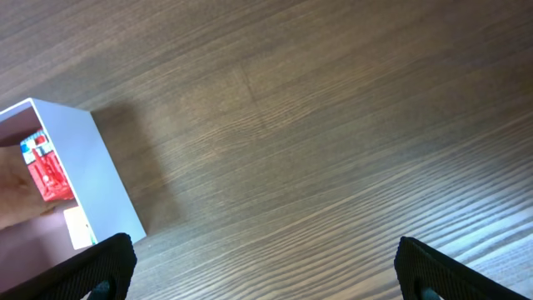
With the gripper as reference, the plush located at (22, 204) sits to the left.
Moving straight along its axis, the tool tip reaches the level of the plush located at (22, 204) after 182 mm.
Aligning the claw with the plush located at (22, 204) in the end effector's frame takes 281 mm to the left and 116 mm down.
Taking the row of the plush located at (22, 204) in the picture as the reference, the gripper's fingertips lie below it.
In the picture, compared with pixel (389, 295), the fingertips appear higher.
